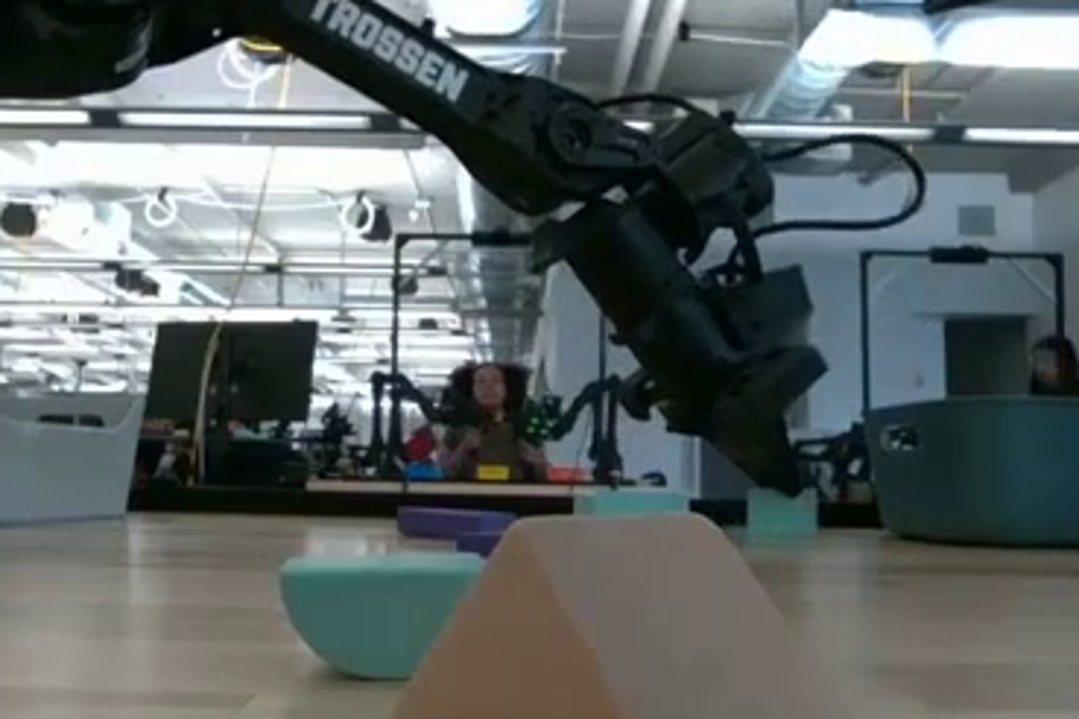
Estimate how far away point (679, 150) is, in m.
0.570
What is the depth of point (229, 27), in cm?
51.7
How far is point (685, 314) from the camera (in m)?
0.546
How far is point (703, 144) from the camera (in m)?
0.568
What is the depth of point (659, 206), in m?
0.567
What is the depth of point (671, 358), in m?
0.552
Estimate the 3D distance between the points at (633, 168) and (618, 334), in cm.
9.8
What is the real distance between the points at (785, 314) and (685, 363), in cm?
6.9
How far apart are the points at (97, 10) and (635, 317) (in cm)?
31.5
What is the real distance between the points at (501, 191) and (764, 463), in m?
0.224
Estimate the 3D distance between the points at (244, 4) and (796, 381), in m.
0.343
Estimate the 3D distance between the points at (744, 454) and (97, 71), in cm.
40.5
